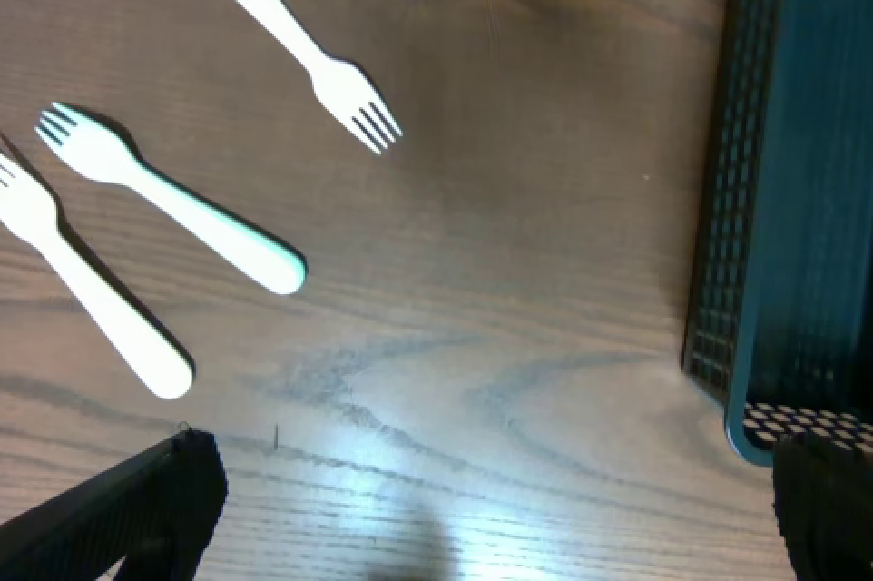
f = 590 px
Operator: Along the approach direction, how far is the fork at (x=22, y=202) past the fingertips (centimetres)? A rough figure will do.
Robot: About 21 centimetres, forward only.
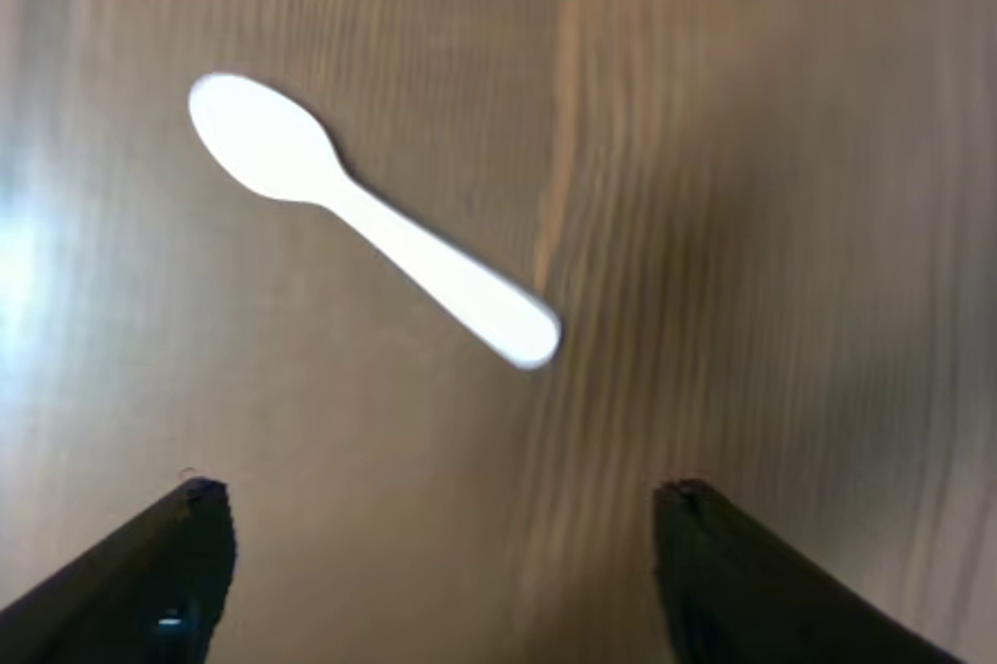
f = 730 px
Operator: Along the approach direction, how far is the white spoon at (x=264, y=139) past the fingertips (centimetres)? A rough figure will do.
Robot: About 18 centimetres, forward only.
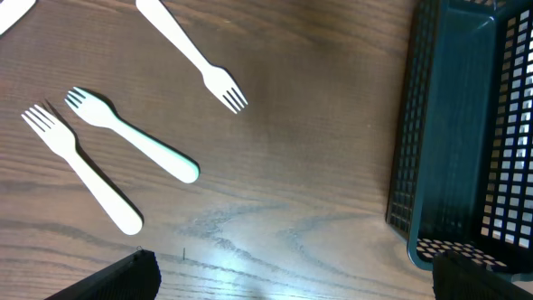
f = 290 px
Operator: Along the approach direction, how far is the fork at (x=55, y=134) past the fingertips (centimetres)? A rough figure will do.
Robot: About 21 centimetres, forward only.
